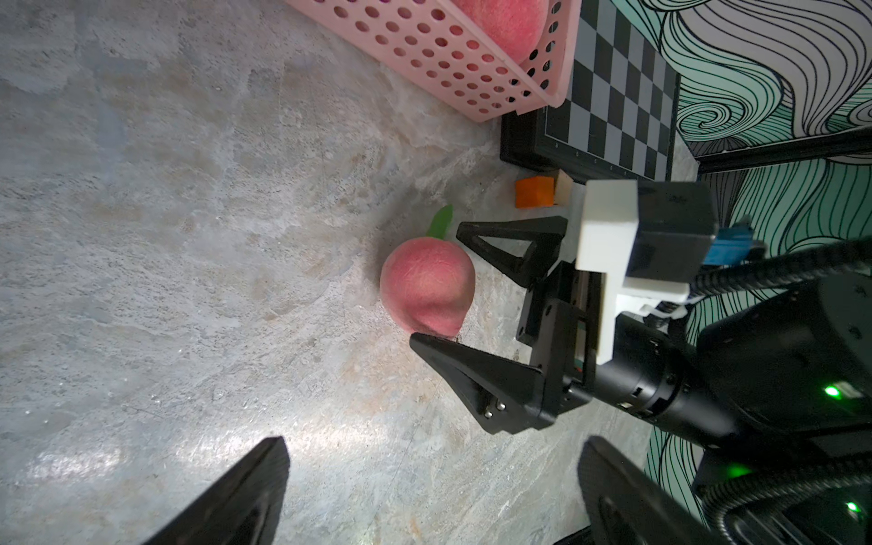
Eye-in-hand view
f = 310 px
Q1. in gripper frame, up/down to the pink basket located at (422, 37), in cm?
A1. 13.2 cm up in the tool frame.

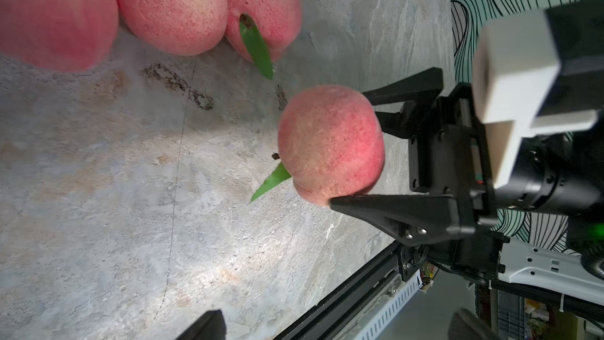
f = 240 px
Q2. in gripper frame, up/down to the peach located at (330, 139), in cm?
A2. 4.3 cm up in the tool frame.

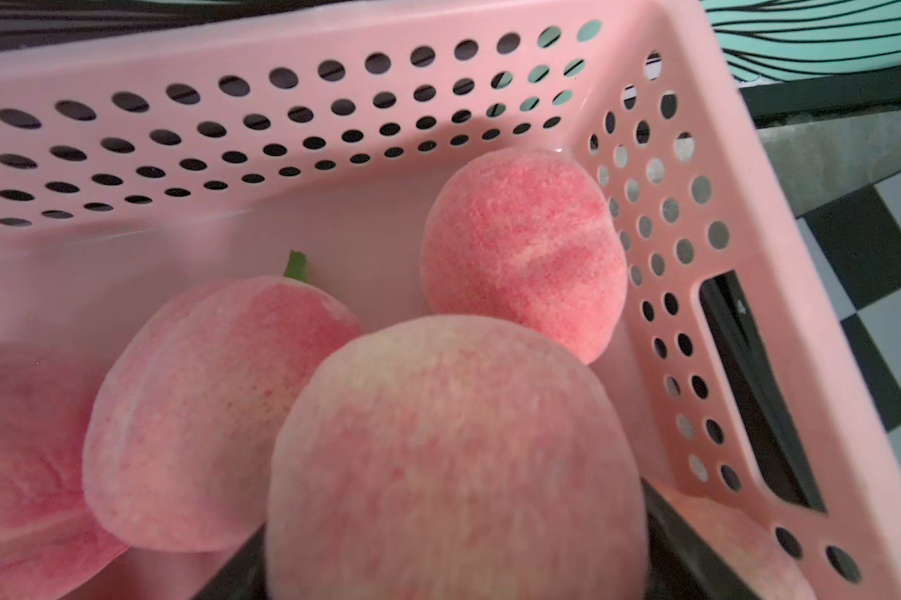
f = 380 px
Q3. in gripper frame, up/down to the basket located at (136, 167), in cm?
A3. 6.0 cm up in the tool frame.

